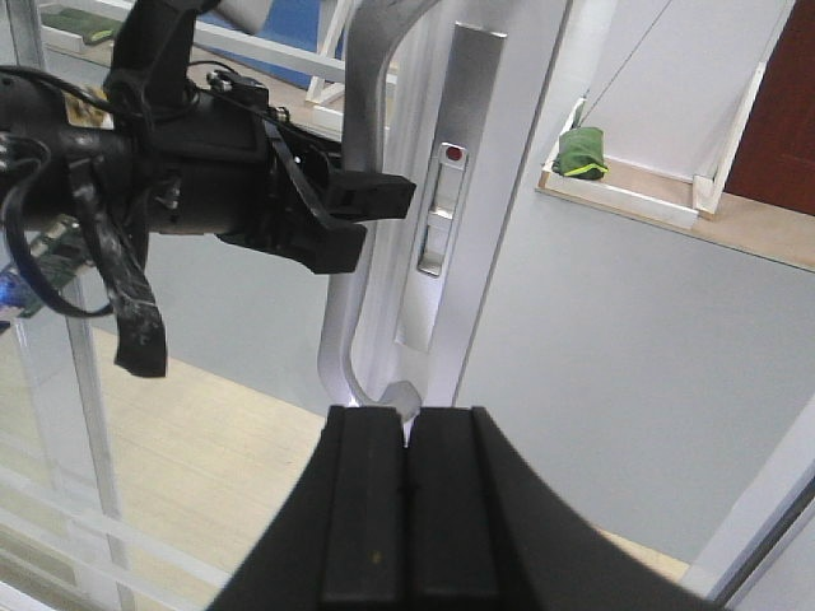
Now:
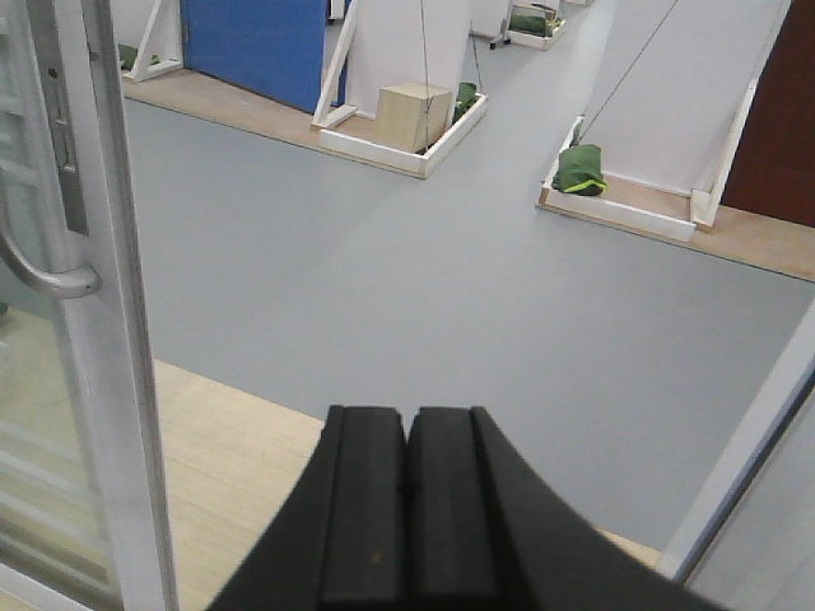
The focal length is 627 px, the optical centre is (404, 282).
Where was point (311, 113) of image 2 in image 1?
[305, 89]
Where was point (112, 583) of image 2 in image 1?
[78, 584]
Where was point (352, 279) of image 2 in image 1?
hidden
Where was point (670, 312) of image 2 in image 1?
[671, 302]
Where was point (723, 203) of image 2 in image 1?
[727, 190]
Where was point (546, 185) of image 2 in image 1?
[547, 168]
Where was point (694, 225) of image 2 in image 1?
[696, 213]
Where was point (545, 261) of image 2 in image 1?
[543, 247]
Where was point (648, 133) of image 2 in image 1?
[652, 116]
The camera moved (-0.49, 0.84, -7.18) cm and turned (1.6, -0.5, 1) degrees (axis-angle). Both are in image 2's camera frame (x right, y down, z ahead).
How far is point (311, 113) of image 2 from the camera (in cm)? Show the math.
In image 1: (305, 89)
Lens distortion: small
With the camera's turn undone = (305, 89) rotated by (-1.6, 0.5, -1) degrees = (308, 110)
Parallax in x = 308 - 311 = -3 px, too small to triangulate
Depth ≈ 312.4 cm
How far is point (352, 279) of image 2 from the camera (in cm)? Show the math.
In image 1: hidden, so can't triangulate
Depth ≈ 199.1 cm
